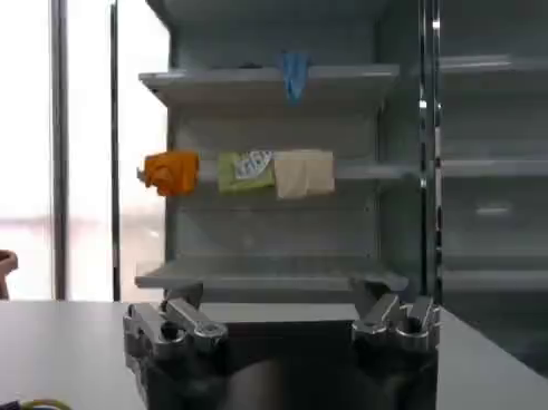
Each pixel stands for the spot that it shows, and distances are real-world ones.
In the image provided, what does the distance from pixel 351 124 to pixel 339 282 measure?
72.7cm

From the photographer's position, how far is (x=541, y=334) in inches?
55.25

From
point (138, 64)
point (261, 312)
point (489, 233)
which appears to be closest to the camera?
point (261, 312)

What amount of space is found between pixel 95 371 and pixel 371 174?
3.260ft

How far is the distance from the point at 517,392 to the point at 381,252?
1.19m

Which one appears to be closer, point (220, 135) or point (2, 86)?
point (220, 135)

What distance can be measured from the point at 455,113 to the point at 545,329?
92.0 cm

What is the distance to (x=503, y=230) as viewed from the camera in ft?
4.99

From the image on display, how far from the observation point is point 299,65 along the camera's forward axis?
123.8cm

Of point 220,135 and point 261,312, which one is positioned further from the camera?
point 220,135

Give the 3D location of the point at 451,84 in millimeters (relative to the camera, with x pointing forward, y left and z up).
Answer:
(1314, -627, 427)

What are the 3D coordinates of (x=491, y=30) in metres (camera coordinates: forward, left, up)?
(1.486, -0.869, 0.697)

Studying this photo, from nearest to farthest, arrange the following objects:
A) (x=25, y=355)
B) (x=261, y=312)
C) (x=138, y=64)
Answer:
(x=25, y=355) < (x=261, y=312) < (x=138, y=64)

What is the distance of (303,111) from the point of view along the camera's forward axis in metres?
1.59

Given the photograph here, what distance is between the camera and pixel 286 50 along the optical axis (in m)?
1.63

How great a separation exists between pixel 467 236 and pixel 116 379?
1.50m

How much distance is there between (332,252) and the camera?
1568 millimetres

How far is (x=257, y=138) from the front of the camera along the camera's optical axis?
5.319ft

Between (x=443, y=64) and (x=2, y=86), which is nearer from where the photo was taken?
(x=443, y=64)

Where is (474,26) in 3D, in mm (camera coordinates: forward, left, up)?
(1486, -802, 715)

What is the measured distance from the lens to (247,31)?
1.64 metres

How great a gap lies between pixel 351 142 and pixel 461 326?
3.684ft

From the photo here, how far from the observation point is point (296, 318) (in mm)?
596
